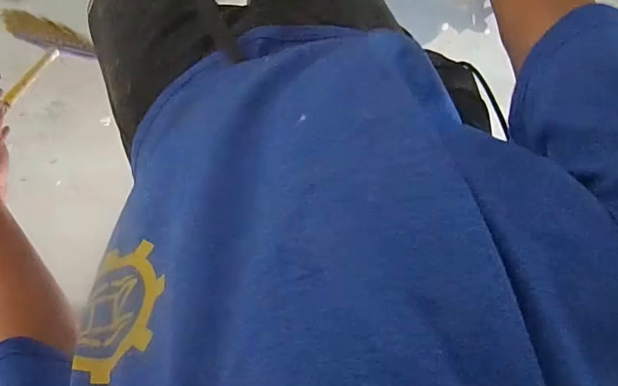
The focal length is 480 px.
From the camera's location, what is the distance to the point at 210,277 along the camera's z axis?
0.230m

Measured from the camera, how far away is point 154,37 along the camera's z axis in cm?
54.5

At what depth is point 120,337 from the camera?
24.5 centimetres

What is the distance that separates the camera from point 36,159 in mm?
1563

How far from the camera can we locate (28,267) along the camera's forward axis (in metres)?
0.435

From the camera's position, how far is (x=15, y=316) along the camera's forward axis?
0.406 m

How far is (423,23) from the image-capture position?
5.020ft

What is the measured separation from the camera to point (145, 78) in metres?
0.521

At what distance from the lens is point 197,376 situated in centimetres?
20.0
